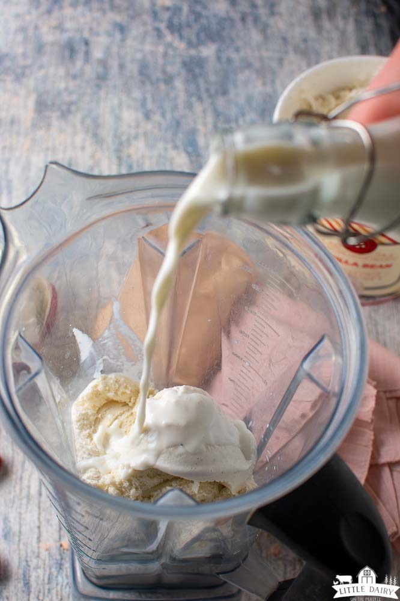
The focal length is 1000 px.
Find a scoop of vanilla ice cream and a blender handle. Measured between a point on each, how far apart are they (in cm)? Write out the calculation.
Scoop of vanilla ice cream: pixel (162, 443), depth ≈ 58.5 cm
Blender handle: pixel (330, 524), depth ≈ 55.3 cm
Offset across the image ≈ 10.2 cm
Depth offset = 58.5 − 55.3 = 3.2 cm
Straight-line distance = √(offset across the image² + depth offset²) = √(10.2² + 3.2²) = 10.7 cm
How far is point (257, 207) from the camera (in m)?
0.458
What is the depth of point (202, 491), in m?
0.598
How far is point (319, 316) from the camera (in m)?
0.596
